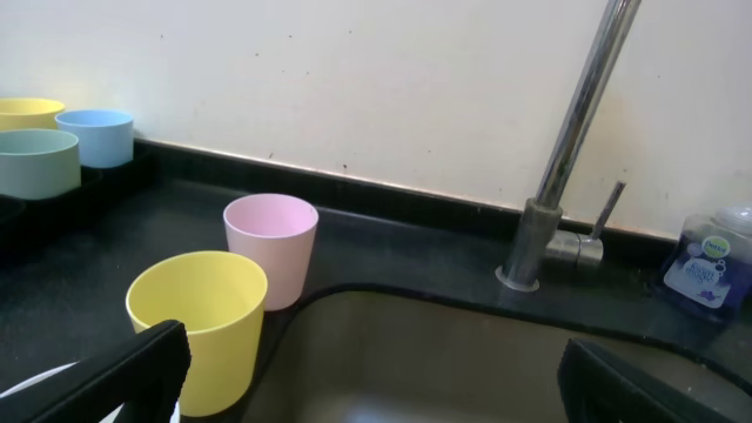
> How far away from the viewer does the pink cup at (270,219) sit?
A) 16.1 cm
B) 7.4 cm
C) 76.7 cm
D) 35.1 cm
D
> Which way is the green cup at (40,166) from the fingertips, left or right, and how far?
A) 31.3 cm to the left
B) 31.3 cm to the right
A
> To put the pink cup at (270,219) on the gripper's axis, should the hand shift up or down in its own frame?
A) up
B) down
B
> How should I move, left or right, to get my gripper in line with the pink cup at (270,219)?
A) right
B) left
B
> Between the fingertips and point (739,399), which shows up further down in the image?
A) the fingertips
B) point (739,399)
B
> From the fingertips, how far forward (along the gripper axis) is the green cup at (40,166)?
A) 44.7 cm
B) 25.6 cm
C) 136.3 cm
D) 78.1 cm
B
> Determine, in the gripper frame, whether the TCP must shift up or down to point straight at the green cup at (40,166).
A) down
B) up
A
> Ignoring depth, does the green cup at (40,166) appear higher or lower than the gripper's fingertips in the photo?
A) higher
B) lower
A
